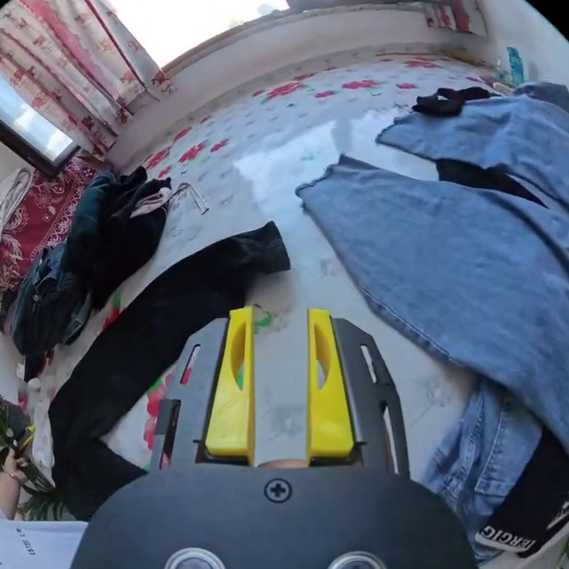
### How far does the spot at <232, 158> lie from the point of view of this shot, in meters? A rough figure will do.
About 0.73 meters.

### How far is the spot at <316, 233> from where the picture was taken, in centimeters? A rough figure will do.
Roughly 43 centimeters from the viewpoint.

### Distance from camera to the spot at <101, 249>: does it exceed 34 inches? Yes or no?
No

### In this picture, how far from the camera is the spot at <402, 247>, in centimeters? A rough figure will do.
Around 35 centimeters.

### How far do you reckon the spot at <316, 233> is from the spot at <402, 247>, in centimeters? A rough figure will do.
Straight line: 16 centimeters.

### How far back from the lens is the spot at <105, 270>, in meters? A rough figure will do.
That's 0.57 meters.

